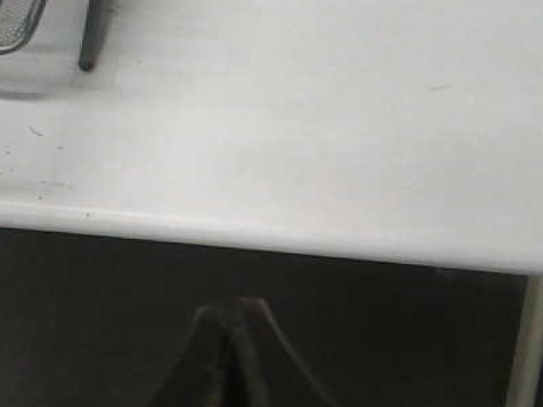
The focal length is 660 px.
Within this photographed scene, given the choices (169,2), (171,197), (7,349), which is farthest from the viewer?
(7,349)

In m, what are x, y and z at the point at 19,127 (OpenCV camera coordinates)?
(-0.165, -0.050, 0.425)

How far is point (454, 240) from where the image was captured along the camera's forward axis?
413 mm

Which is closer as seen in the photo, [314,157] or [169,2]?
[314,157]

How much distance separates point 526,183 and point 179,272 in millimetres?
789

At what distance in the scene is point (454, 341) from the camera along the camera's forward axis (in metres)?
1.118

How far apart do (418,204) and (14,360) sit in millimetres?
866

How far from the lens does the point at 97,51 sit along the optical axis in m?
0.459

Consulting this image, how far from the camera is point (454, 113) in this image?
0.458 metres

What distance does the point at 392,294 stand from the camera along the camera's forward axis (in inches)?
45.04

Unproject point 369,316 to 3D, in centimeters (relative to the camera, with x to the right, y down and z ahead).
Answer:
(16.2, 18.6, 112.5)

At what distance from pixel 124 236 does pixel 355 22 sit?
232 mm

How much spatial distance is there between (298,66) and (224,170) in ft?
0.330

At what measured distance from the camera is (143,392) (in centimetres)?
106.4

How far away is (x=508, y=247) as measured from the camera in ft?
1.360

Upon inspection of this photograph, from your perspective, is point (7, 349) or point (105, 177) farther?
point (7, 349)

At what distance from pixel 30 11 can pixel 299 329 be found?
80.4 centimetres

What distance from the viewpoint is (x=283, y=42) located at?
0.476m

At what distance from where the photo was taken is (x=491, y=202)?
42.7 centimetres

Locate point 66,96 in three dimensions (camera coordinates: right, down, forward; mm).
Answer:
(-139, -72, 439)

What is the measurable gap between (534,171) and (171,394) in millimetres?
403

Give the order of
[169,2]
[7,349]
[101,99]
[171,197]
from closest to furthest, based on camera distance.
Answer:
[171,197]
[101,99]
[169,2]
[7,349]

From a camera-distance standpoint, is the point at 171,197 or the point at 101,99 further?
the point at 101,99
